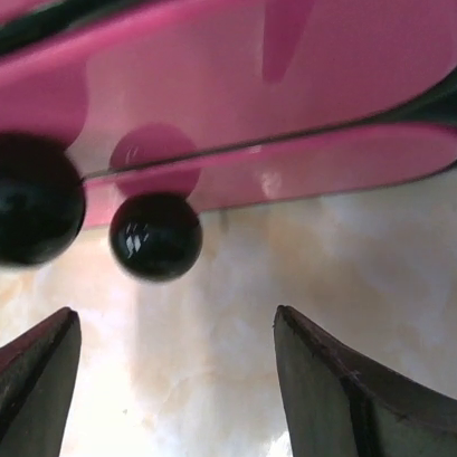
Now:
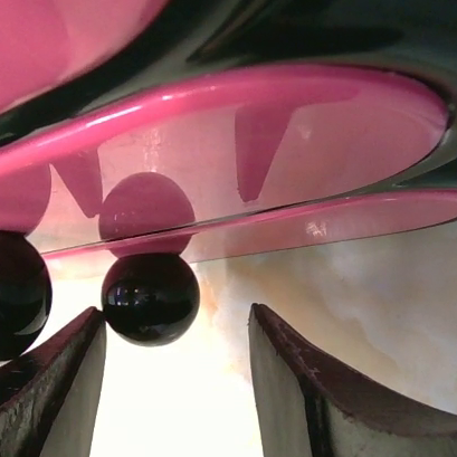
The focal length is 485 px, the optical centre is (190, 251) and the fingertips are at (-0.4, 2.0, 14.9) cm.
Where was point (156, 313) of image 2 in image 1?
[161, 250]
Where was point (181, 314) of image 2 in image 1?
[184, 253]
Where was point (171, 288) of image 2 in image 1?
[177, 227]
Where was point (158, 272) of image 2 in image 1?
[167, 209]
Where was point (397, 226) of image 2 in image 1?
[391, 175]
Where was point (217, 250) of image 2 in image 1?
[220, 197]
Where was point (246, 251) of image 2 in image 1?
[245, 201]
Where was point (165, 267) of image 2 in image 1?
[174, 205]
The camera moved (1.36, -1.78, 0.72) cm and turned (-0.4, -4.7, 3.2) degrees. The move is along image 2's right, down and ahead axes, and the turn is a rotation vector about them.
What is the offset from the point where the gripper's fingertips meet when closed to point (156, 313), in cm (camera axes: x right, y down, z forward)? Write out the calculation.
Match in image 1: (161, 250)
Lens distortion: small
Without the rotation = (161, 250) rotated by (0.4, 4.7, -3.2) degrees = (201, 247)
Shift in y = 247 − 313 = -66 px
Pixels from centre = 247 − 251 = -4 px
Depth = (focal length × move down − pixels from centre × move ahead) / shift = (485 × (-1.78) − (-4) × 0.72) / (-66) = (-863.3 − (-2.88)) / (-66) = -860.42 / (-66) = 13.0 cm
Right of the camera = (x − centre x) × depth / focal length = (156 − 190) × 13.0 / 485 = -0.9 cm
Down from the camera = (y − centre y) × depth / focal length = (313 − 251) × 13.0 / 485 = 1.7 cm
Offset = (right, down, depth) − fingertips = (-0.9, 1.7, 13.0) − (-0.4, 2.0, 14.9) = (-0.5, -0.3, -1.9) cm
Is that point where the fingertips would close? maybe
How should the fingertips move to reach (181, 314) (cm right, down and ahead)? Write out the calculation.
Match in image 1: (184, 253)
Lens distortion: small
Without the rotation = (184, 253) rotated by (0.4, 4.7, -3.2) degrees = (224, 249)
Shift in y = 249 − 314 = -65 px
Pixels from centre = 249 − 251 = -2 px
Depth = (focal length × move down − pixels from centre × move ahead) / shift = (485 × (-1.78) − (-2) × 0.72) / (-65) = (-863.3 − (-1.44)) / (-65) = -861.86 / (-65) = 13.3 cm
Right of the camera = (x − centre x) × depth / focal length = (181 − 190) × 13.3 / 485 = -0.2 cm
Down from the camera = (y − centre y) × depth / focal length = (314 − 251) × 13.3 / 485 = 1.7 cm
Offset = (right, down, depth) − fingertips = (-0.2, 1.7, 13.3) − (-0.4, 2.0, 14.9) = (0.2, -0.3, -1.6) cm
Is that point where the fingertips would close? maybe
